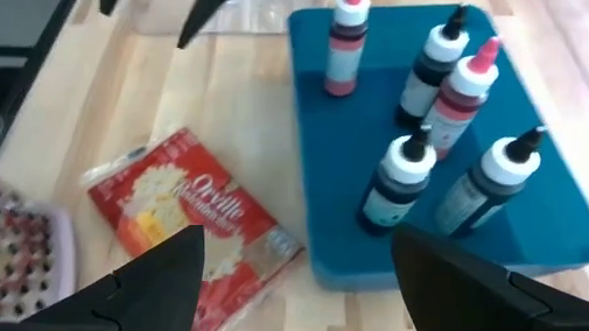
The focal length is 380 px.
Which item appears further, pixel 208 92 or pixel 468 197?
pixel 208 92

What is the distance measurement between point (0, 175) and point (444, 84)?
1.259 ft

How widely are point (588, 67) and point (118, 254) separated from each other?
50.8 cm

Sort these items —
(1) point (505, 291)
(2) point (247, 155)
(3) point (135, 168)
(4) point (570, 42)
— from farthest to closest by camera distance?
(4) point (570, 42) → (2) point (247, 155) → (3) point (135, 168) → (1) point (505, 291)

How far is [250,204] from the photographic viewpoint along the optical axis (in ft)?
0.98

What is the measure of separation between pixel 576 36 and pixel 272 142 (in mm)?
380

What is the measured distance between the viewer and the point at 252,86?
1.290 ft

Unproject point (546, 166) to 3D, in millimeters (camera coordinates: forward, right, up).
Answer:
(283, 182, -1)

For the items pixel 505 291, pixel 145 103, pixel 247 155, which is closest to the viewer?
pixel 505 291

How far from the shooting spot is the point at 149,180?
1.011 ft

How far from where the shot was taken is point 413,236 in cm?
9.7

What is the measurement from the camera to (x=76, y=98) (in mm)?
374

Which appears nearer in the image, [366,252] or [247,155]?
[366,252]

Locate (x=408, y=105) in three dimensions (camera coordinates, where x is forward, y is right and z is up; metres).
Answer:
(0.345, 0.101, 0.053)

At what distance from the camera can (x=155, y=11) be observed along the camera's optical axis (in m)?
0.46

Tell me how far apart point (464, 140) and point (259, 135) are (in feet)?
0.63

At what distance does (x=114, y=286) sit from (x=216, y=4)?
21.1 centimetres

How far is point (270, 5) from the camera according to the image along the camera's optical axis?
0.47m

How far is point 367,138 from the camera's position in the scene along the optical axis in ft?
1.19

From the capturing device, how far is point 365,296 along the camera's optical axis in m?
0.28

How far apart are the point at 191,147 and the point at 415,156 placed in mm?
189

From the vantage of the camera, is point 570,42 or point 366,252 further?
point 570,42

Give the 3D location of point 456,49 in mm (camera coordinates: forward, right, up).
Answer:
(296, 122, 88)
